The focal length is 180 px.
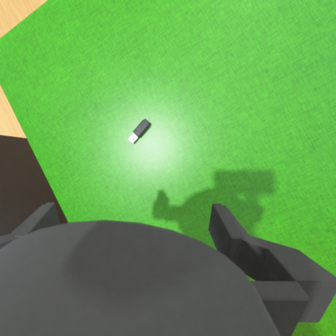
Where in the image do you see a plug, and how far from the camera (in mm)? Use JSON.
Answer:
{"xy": [139, 131], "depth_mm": 309}

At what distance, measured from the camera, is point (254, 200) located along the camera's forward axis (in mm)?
317

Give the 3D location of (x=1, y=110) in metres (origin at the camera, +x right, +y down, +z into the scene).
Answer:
(-1.236, -0.429, 1.246)

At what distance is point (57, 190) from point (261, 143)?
0.374 m

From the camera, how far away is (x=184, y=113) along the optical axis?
0.316 meters

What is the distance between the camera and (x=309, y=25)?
0.978 feet

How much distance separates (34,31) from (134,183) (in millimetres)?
346

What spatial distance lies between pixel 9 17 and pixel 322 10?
1.841 metres

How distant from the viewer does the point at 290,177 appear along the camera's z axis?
0.312 meters

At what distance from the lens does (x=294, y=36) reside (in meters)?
0.300

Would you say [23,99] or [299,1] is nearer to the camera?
[299,1]

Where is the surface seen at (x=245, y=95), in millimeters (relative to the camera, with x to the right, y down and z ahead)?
(121, -115, 309)

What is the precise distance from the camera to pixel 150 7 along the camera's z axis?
0.310 meters

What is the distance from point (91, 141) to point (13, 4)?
170.4cm

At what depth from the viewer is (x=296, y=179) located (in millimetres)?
312

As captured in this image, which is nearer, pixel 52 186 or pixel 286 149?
pixel 286 149

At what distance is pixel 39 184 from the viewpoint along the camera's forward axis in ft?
2.293
